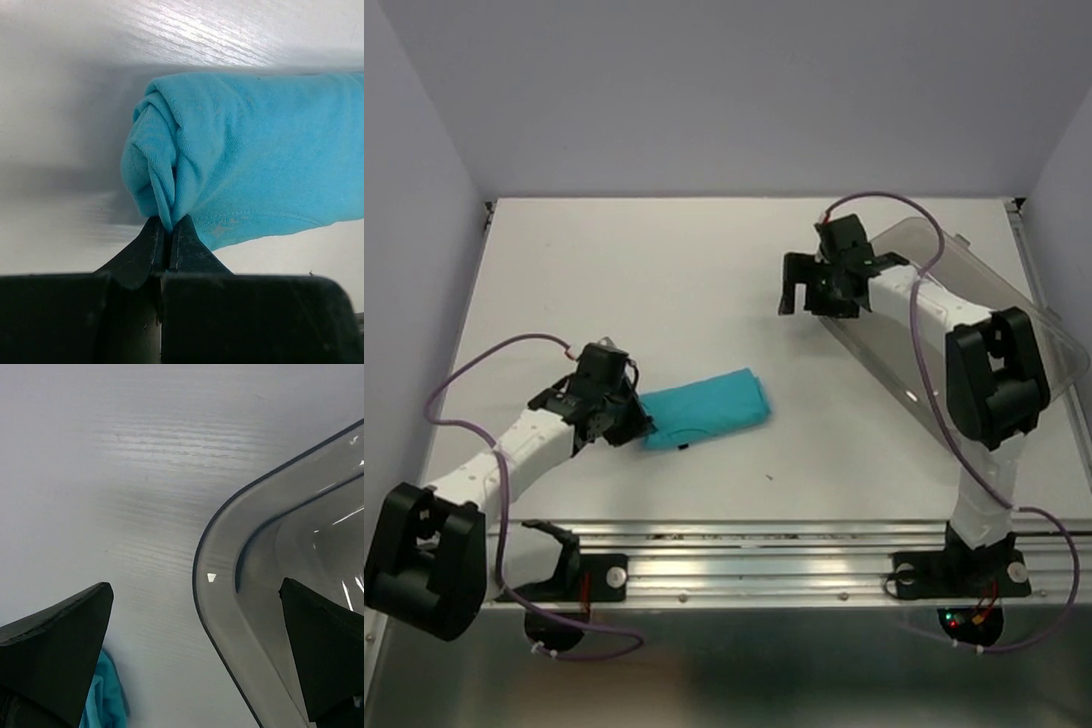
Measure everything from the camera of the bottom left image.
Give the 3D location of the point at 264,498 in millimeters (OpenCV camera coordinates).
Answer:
(49, -28, 177)

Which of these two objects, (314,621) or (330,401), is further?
(330,401)

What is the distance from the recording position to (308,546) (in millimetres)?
177

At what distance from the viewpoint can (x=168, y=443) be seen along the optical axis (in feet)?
0.632

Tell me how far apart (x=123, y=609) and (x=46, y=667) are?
0.512 feet

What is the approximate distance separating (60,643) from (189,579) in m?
0.123

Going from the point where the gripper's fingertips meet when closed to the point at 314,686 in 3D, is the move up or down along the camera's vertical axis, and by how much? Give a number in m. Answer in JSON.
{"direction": "down", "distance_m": 0.030}

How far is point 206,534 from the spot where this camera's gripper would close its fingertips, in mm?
59

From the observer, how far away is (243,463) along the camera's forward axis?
0.178 m

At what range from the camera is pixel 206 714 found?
0.806 ft

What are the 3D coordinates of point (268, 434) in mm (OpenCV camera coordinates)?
(50, -64, 168)

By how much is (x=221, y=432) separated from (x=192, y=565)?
0.294ft

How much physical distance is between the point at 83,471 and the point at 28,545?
91 millimetres

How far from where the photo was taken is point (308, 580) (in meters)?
0.181

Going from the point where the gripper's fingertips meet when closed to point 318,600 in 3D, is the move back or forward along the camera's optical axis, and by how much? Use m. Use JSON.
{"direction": "back", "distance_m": 0.042}

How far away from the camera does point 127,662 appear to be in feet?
0.860

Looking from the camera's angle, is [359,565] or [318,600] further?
[359,565]

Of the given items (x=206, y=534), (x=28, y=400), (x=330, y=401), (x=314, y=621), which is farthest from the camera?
(x=28, y=400)

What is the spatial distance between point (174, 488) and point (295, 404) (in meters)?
0.087

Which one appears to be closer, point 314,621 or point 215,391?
point 314,621

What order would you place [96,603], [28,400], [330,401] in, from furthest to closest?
1. [28,400]
2. [330,401]
3. [96,603]

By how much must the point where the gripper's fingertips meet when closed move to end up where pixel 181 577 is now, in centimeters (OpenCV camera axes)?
(-0.7, 0.3, 6.8)

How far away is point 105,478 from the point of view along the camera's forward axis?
21.8 cm

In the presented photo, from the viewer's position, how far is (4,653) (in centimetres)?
7.4

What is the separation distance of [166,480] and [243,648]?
13.0 cm

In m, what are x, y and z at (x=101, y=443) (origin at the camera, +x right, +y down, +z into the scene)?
(-0.055, -0.071, 0.211)

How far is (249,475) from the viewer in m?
0.179
